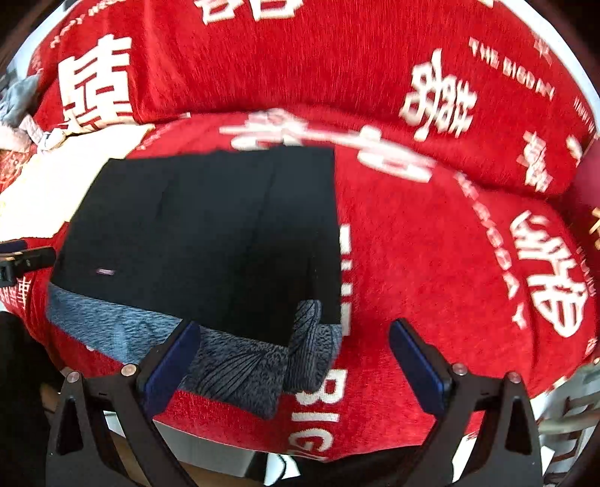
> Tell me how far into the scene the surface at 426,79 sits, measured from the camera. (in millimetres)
288 millimetres
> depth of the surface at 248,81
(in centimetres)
34.0 centimetres
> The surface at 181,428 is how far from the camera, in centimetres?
13.7 centimetres
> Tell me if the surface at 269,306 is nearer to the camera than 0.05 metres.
No
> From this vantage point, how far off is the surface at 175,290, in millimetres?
125 millimetres
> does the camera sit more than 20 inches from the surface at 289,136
No
